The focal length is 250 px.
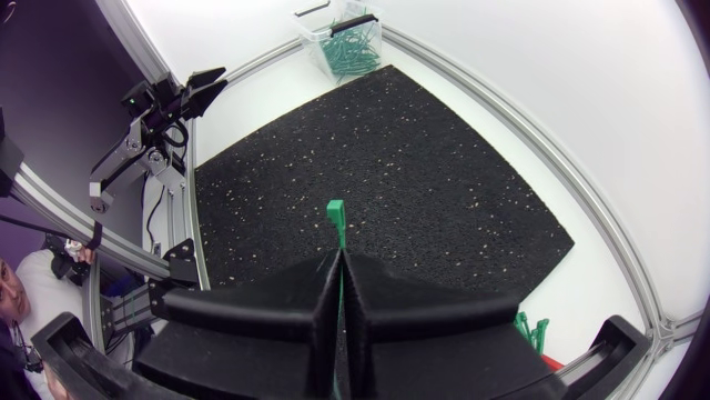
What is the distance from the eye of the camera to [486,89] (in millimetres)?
470

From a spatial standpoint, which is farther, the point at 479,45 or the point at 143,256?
the point at 479,45

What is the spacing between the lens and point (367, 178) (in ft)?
1.451

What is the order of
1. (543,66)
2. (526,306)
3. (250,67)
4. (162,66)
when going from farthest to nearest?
1. (250,67)
2. (162,66)
3. (543,66)
4. (526,306)

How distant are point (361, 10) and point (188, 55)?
1.930 feet

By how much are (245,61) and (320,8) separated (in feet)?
1.098

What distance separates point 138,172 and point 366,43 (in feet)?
2.055

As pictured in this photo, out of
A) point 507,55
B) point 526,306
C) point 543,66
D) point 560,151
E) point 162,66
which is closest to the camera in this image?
point 526,306

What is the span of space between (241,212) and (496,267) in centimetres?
45.9

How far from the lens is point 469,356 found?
0.096 ft

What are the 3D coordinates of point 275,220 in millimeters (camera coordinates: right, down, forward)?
(-124, 59, 439)

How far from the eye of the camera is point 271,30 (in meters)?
0.737

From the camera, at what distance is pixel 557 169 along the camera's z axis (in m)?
0.358

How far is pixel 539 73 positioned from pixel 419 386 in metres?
0.529

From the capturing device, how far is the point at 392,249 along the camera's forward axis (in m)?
0.367

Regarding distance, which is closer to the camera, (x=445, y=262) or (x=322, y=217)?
(x=445, y=262)

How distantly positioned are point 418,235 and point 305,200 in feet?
0.670

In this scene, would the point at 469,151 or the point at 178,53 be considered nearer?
the point at 469,151

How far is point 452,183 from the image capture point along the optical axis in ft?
1.310

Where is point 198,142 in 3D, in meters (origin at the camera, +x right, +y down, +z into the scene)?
(-0.436, -0.133, 0.653)

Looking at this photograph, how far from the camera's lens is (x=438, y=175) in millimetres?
414

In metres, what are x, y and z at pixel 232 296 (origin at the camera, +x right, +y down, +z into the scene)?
(-0.021, 0.020, 0.041)

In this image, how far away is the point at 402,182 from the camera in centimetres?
42.2
